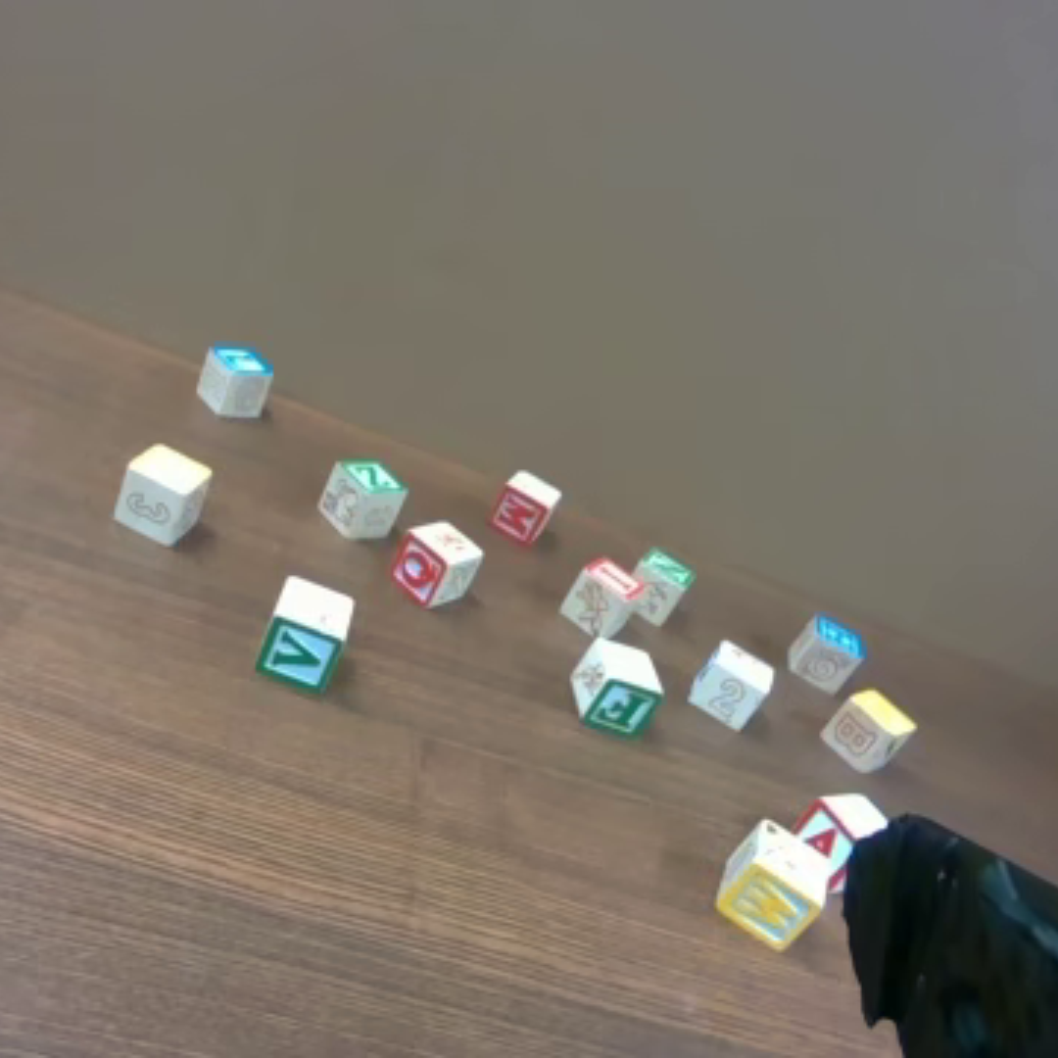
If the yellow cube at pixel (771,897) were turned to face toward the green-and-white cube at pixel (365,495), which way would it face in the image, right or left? Left
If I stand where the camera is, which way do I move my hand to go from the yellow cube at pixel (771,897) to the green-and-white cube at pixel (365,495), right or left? Left
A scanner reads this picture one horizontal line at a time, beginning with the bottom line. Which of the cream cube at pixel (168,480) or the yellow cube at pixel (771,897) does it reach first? The yellow cube
